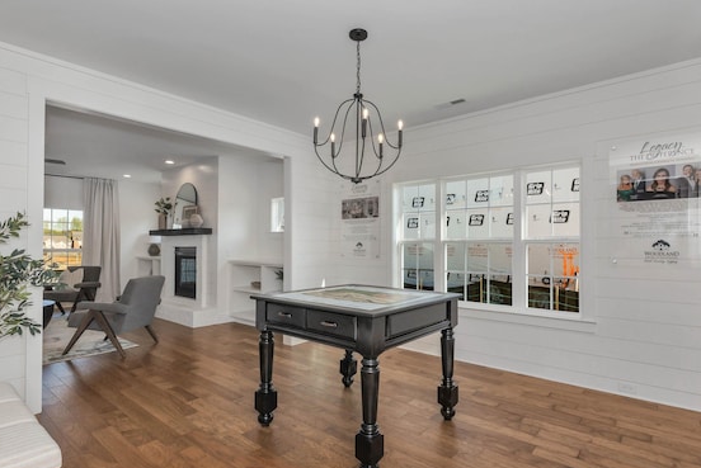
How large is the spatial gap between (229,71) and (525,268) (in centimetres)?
317

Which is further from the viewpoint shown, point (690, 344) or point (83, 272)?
point (83, 272)

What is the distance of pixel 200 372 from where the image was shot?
3761 millimetres

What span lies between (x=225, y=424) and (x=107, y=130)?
394 cm

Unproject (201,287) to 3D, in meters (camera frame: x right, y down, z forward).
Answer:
(-2.30, 0.83, 6.16)

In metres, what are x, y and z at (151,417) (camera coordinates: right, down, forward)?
(-1.39, 1.29, 2.78)

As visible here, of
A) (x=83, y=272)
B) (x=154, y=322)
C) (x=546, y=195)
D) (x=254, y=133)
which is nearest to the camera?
(x=546, y=195)

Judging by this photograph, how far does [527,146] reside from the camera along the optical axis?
3.69 m

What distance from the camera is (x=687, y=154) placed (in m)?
2.85

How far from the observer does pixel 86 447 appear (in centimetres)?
240

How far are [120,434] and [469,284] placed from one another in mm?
3252

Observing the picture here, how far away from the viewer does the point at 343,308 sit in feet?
7.24

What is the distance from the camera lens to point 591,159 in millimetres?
3319

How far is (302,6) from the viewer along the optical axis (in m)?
2.31

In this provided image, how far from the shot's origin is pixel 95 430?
2604 mm

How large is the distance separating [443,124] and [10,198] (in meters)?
3.80

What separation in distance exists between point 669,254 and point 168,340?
5.31m

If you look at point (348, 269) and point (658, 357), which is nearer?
point (658, 357)

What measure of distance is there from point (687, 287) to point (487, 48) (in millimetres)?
2321

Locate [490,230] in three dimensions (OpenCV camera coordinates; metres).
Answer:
(1.45, -0.04, 3.99)

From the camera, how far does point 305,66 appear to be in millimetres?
3064

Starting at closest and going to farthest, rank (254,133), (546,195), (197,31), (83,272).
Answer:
1. (197,31)
2. (546,195)
3. (254,133)
4. (83,272)

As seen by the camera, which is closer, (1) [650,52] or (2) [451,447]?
(2) [451,447]
